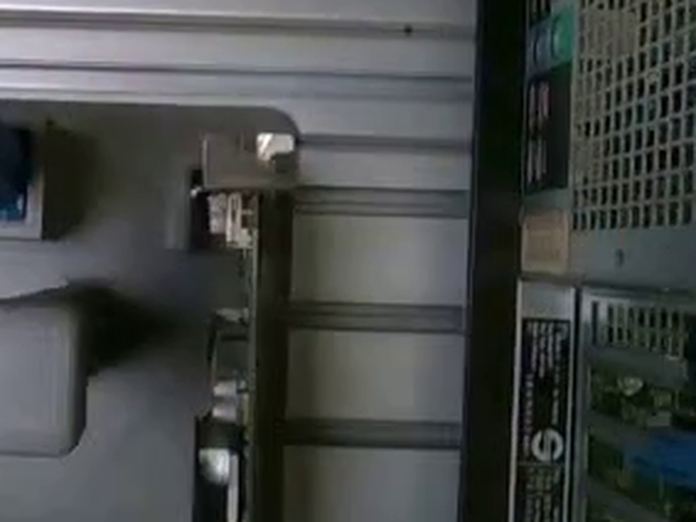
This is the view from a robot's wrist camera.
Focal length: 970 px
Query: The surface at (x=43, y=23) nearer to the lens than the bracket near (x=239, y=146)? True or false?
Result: False
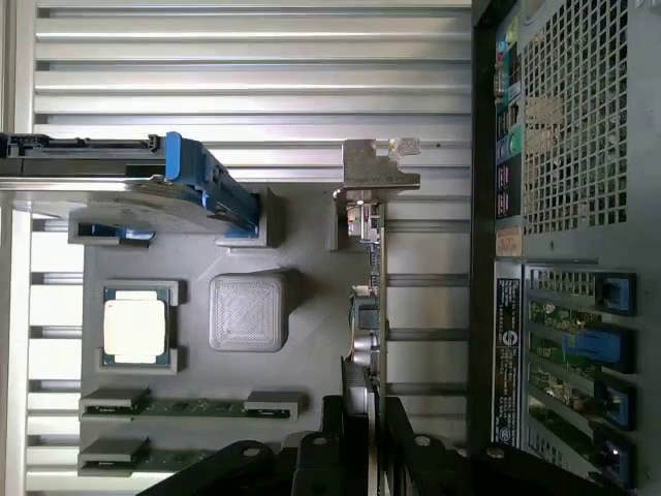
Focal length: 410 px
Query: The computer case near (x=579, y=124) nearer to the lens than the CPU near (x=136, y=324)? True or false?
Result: True
